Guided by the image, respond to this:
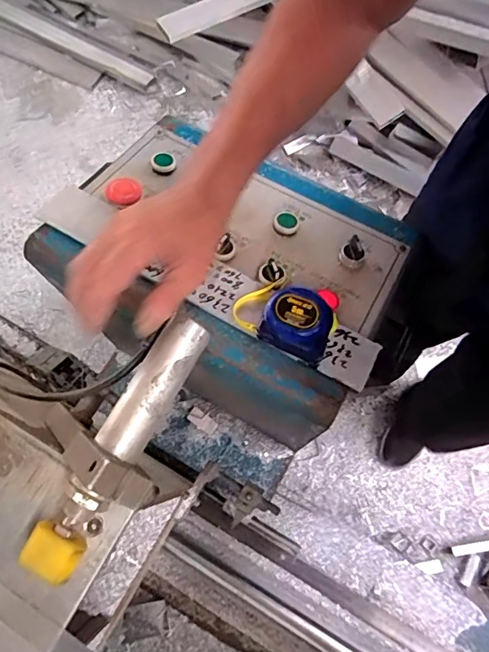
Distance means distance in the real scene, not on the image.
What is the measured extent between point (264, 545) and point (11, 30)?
6.148 feet

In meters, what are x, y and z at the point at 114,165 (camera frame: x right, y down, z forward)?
(-0.157, -0.194, 0.576)

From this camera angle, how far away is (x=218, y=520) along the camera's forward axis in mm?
743

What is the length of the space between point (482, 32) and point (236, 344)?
1.169m

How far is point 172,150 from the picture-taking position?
599 millimetres

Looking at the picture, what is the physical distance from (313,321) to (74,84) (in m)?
1.579

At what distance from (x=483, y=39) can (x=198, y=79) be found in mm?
856

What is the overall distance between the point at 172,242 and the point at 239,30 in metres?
1.426

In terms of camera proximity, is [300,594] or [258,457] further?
[258,457]

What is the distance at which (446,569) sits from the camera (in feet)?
3.717

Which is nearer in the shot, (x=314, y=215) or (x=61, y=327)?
(x=314, y=215)

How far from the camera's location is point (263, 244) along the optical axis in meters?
0.540

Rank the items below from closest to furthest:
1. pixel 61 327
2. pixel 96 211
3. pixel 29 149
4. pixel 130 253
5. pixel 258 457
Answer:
pixel 130 253, pixel 96 211, pixel 258 457, pixel 61 327, pixel 29 149

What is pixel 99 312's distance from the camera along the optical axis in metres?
0.344

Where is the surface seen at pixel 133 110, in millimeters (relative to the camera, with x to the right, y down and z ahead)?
(-373, -726, 1606)

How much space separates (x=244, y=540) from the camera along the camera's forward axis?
2.390 ft

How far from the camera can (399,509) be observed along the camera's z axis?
121.4cm

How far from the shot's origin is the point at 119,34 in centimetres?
165.8

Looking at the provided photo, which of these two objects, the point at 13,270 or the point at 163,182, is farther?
the point at 13,270

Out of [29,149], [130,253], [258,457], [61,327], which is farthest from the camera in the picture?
[29,149]

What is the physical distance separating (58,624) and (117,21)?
6.070ft

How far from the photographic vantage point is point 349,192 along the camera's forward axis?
1463mm

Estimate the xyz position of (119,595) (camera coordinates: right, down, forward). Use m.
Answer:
(-0.150, 0.322, 0.570)
